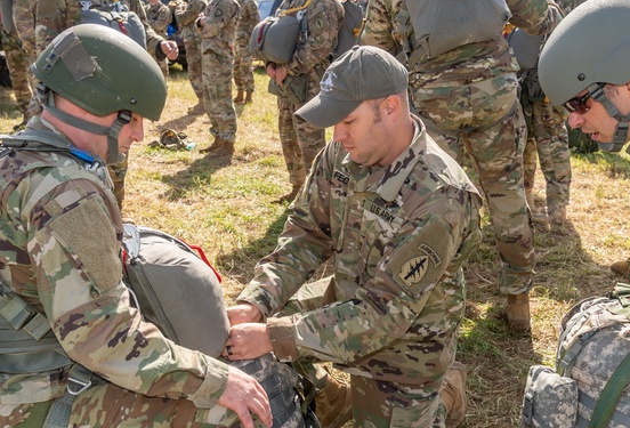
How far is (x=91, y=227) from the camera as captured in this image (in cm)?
207

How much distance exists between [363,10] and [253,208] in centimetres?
234

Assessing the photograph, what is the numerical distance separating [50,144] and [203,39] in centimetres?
819

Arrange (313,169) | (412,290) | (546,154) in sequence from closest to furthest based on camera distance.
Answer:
(412,290), (313,169), (546,154)

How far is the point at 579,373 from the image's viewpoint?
273 cm

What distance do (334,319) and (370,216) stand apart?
50 cm

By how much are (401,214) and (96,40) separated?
4.46 ft

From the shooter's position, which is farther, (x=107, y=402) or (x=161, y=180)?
(x=161, y=180)

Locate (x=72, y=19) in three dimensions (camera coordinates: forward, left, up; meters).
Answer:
(6.60, 2.28, 1.81)

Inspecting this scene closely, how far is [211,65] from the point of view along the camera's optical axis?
9.85 m

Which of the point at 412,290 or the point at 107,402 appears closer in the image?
the point at 107,402

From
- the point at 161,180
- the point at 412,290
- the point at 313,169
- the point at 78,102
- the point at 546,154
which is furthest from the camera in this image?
the point at 161,180

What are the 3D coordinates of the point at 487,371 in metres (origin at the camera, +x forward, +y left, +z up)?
(4.28, -1.11, -1.01)

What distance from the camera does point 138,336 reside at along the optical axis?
212cm

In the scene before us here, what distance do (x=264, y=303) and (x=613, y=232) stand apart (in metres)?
4.94

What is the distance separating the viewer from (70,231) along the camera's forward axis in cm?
204

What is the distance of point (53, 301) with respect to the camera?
2.05 m

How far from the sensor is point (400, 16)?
194 inches

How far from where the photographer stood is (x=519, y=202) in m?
4.62

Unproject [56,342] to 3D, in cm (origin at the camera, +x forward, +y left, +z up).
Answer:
(230, 89, -44)

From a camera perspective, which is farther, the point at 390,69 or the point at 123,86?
the point at 390,69

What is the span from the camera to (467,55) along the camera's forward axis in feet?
15.0

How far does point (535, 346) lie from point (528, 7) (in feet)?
7.85
